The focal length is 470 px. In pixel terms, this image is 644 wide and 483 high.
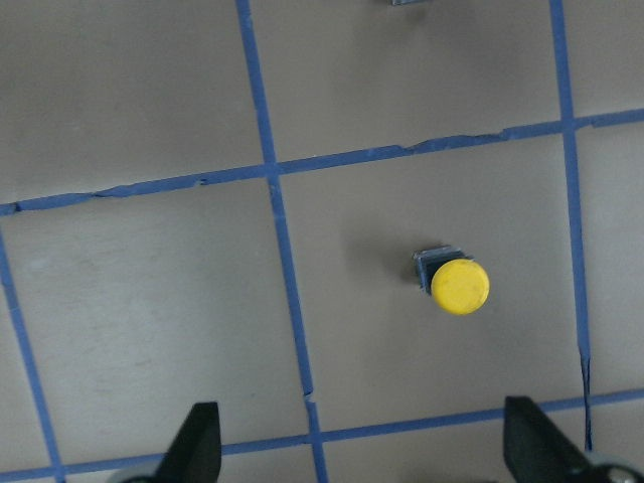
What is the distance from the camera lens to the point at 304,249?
0.387 meters

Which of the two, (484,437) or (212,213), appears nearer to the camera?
(212,213)

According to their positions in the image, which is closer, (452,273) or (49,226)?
(452,273)

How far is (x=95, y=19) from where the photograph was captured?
0.360 metres

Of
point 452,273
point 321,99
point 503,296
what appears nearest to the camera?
point 452,273

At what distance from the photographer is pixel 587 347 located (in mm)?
397

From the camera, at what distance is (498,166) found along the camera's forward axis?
374 millimetres

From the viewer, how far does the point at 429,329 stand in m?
0.397

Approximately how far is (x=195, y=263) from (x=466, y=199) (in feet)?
0.750

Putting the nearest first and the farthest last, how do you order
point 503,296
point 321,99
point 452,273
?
1. point 452,273
2. point 321,99
3. point 503,296

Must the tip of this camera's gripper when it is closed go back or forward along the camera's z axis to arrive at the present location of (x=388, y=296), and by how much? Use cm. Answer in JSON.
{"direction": "forward", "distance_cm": 23.3}

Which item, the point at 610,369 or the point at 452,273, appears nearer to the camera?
the point at 452,273

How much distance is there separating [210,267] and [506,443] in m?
0.293

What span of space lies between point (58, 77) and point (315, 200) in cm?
22.4

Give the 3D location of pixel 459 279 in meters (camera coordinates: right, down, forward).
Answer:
(0.091, 0.025, 0.314)

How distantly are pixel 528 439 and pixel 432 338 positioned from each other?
276 millimetres

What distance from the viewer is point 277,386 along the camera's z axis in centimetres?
40.8

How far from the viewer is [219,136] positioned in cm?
37.3

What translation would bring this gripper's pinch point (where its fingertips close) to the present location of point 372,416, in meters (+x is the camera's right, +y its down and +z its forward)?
(0.031, 0.096, 0.251)

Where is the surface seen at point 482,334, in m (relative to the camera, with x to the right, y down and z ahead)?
(0.134, 0.079, 0.397)

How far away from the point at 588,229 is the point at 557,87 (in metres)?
0.117

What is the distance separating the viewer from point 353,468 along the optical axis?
0.420 m

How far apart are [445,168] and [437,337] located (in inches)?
5.60

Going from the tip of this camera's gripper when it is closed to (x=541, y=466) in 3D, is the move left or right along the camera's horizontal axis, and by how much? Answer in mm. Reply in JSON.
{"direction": "right", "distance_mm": 44}

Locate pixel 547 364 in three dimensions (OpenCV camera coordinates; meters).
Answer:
(0.192, 0.106, 0.401)

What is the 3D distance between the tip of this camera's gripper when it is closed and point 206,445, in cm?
5.4

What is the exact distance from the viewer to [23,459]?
42.4 cm
